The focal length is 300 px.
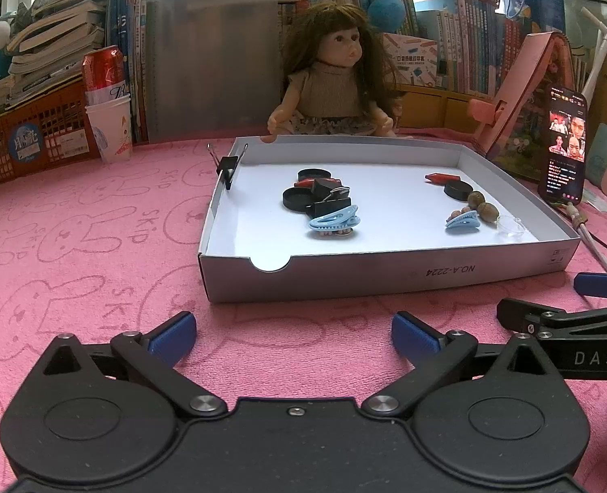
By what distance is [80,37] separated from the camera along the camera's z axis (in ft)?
0.964

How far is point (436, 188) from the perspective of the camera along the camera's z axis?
31.2 cm

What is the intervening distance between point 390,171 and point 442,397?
31.3cm

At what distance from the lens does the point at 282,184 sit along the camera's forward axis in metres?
0.299

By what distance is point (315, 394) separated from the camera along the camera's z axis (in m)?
0.128

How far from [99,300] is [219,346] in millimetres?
94

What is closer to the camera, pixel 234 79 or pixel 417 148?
pixel 417 148

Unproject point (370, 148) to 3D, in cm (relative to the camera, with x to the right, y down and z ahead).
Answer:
(8.2, -12.0, 35.2)

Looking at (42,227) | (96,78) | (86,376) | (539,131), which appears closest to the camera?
(86,376)

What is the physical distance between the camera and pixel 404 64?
1.499ft

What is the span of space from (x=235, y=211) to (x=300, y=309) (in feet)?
0.371

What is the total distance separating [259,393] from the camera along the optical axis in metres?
0.127

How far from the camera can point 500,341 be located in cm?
14.4

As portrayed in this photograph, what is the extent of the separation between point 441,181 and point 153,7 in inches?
20.39

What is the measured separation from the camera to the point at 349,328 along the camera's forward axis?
6.27 inches

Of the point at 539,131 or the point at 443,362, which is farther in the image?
the point at 539,131

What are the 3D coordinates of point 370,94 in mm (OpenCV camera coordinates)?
(102, -228, 405)

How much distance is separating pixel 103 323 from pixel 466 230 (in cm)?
29.0

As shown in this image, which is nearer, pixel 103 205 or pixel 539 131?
pixel 103 205

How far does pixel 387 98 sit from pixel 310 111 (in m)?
0.125

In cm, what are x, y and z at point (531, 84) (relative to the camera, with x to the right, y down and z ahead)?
(32.8, -22.9, 29.2)

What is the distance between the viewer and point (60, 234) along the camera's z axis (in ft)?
0.737

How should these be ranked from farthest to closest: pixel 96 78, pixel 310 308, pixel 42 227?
pixel 96 78 → pixel 42 227 → pixel 310 308
